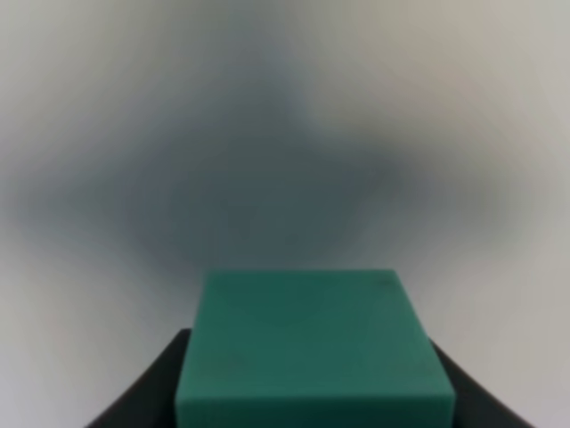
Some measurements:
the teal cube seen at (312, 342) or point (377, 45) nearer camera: The teal cube seen at (312, 342)
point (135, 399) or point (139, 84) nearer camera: Point (135, 399)
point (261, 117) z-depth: 13.0cm
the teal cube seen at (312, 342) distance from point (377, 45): 7.1cm
